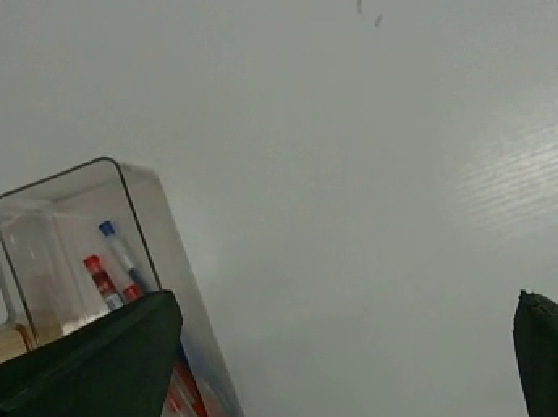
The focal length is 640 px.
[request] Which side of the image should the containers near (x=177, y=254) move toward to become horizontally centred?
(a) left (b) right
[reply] (b)
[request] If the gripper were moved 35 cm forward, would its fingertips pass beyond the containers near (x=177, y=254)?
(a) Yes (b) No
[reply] (a)
